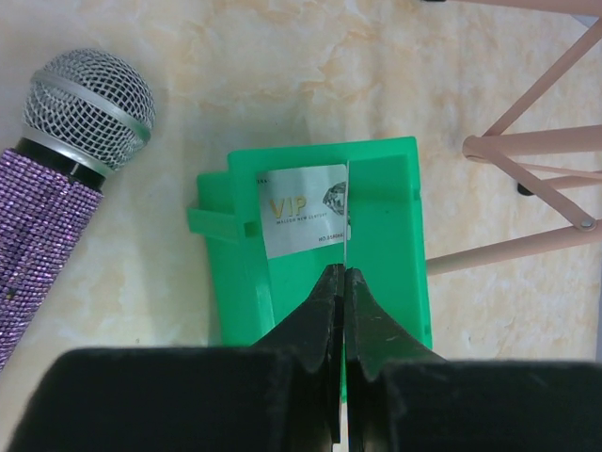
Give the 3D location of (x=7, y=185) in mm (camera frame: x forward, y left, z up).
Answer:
(171, 115, 16)

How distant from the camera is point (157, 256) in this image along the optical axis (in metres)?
0.242

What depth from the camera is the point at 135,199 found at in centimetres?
23.3

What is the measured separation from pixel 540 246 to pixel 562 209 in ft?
0.092

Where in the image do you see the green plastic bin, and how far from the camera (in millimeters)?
(388, 245), 261 millimeters

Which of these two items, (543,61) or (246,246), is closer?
(246,246)

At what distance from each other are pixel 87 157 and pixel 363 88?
21.0cm

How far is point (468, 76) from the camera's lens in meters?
0.389

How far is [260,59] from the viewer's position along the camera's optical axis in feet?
0.878

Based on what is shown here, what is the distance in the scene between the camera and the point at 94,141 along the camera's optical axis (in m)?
0.180

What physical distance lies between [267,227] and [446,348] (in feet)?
0.840

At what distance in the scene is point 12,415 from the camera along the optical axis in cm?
21.1

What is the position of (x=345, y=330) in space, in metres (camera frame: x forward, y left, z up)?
(0.088, -0.010, -0.023)

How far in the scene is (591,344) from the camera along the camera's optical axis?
2.022 feet

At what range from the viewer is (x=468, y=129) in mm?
395

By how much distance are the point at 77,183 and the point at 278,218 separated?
11.1cm

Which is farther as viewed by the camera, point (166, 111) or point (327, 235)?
point (327, 235)

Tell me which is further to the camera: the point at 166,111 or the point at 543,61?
the point at 543,61
